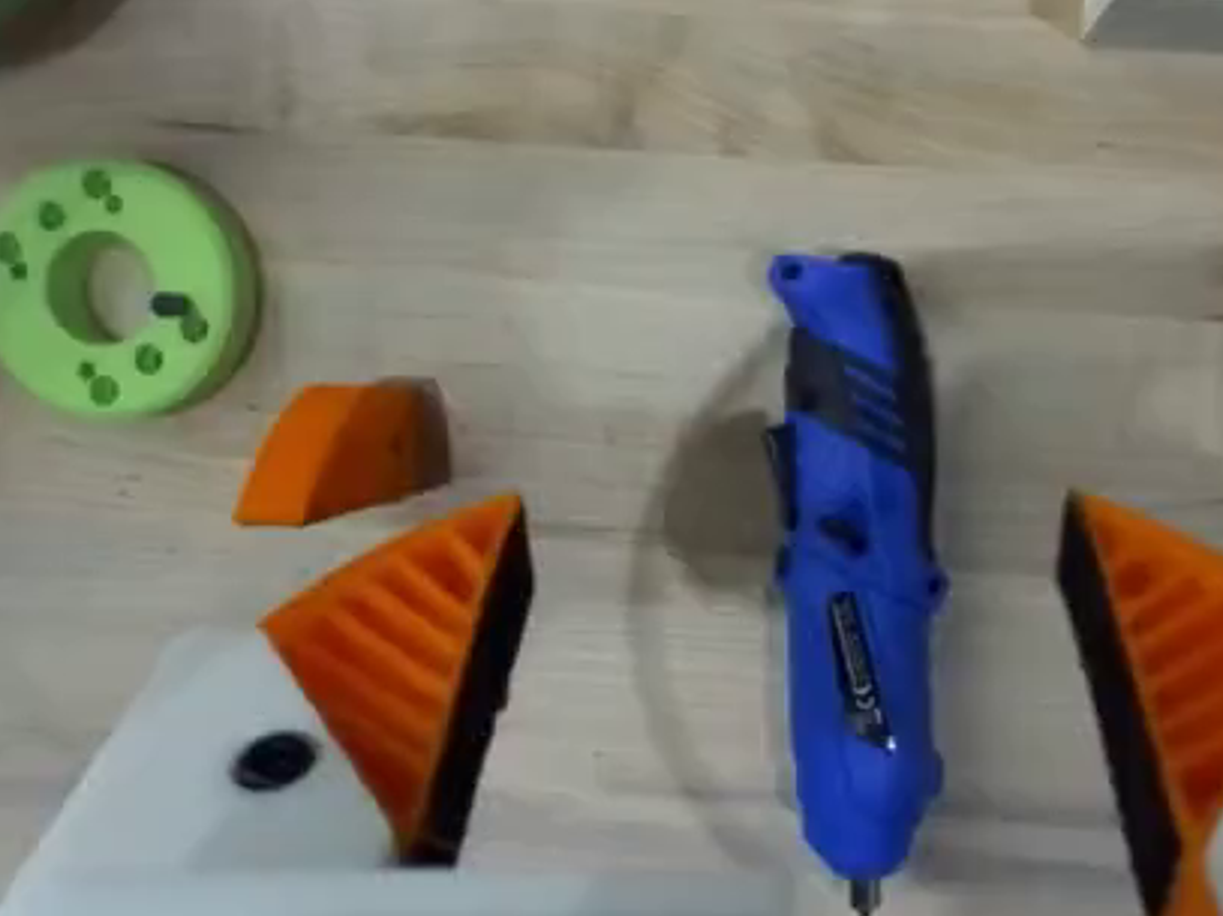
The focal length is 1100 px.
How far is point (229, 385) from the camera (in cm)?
38.9
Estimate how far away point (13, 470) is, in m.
0.395
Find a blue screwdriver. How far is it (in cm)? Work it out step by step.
Position in the image: (851, 448)
Endpoints: (839, 259), (880, 882)
Size in pixels = sqrt((880 - 839)^2 + (882 - 259)^2) = 624 px
Physical size ≈ 19.8 cm
Distance from the camera = focal length * physical size / size in pixels = 1100 * 19.8 / 624 = 34.9 cm
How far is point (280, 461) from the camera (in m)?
0.312
